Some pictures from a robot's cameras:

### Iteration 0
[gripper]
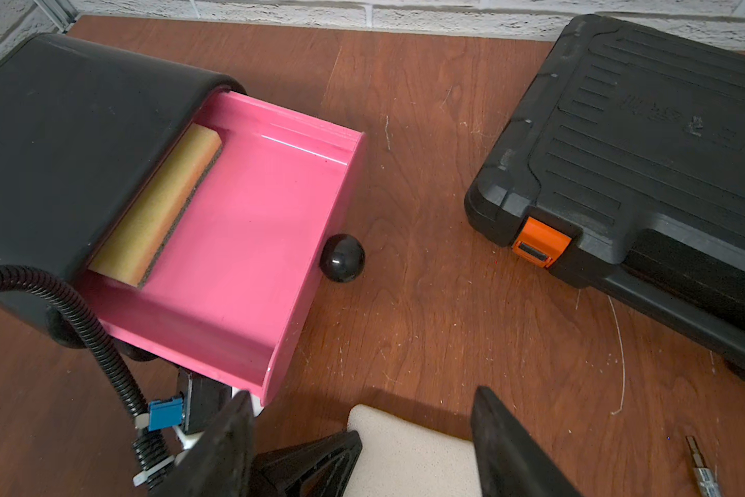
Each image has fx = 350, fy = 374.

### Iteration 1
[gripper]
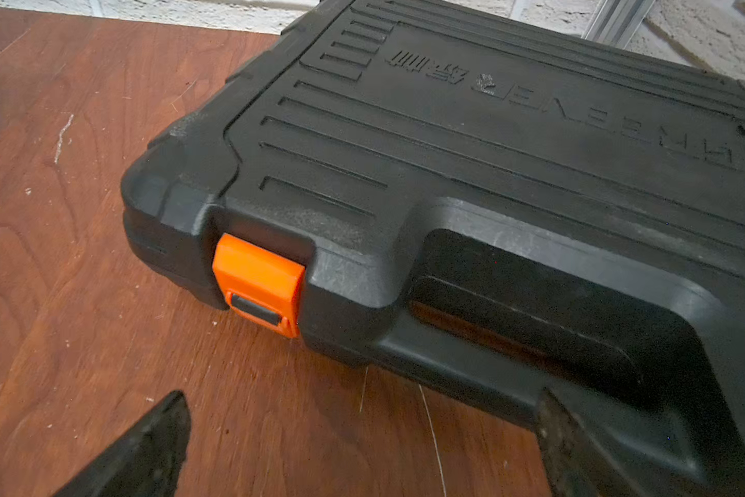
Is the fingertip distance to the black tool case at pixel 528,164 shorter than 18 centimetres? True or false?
true
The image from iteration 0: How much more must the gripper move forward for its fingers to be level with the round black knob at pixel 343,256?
approx. 13.7 centimetres
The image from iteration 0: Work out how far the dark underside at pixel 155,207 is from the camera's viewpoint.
approx. 22.9 centimetres
